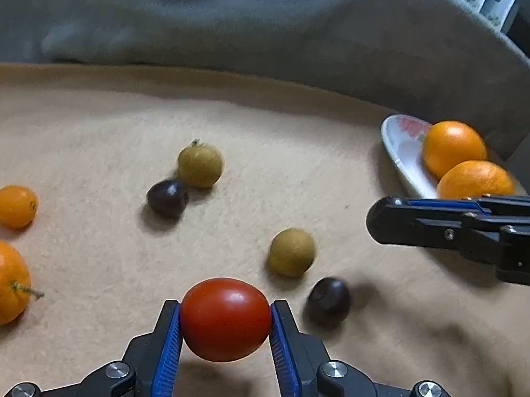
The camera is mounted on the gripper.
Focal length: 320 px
[request] Between the plate and the red cherry tomato, which is further from where the shot was taken?
[reply] The plate.
[request] 0.82 inches of clearance, enough for the red cherry tomato? Write 1 for yes and 0 for no.
[reply] 0
